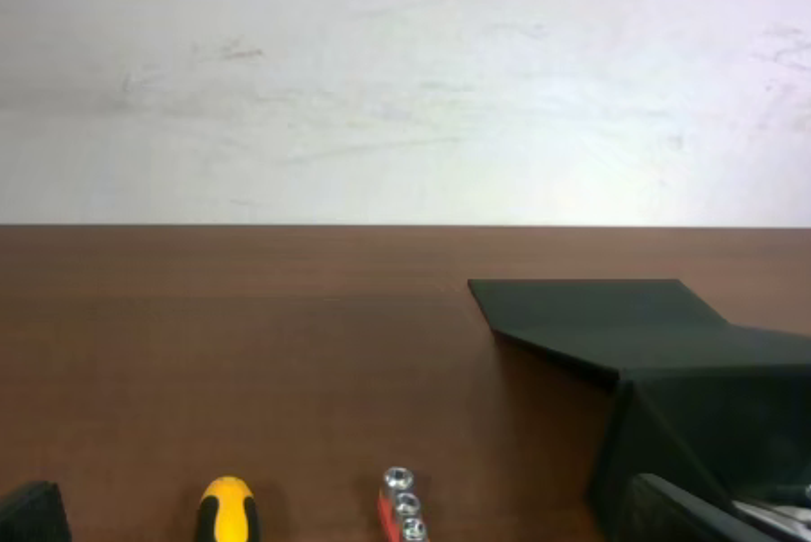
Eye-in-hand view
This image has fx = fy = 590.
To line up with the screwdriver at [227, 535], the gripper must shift left.
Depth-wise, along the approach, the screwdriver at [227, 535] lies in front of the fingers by 11 cm.
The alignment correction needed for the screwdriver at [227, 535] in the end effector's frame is 5 cm to the left and 13 cm down.
